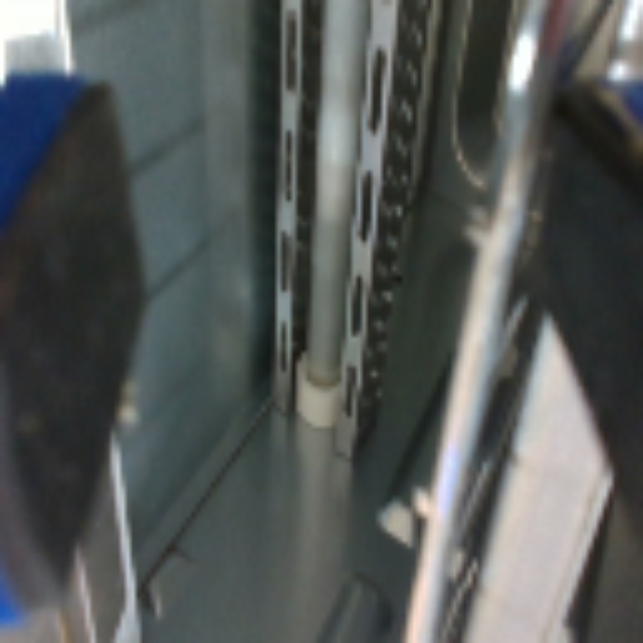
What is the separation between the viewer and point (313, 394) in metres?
0.197

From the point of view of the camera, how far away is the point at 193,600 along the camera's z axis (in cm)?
16.5

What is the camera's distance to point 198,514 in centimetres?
18.1

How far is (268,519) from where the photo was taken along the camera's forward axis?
0.181 meters

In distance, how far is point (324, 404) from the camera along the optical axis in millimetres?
198

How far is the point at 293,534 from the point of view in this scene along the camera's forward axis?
0.585 feet

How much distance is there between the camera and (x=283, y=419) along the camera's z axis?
0.203m

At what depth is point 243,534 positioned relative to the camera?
6.99 inches
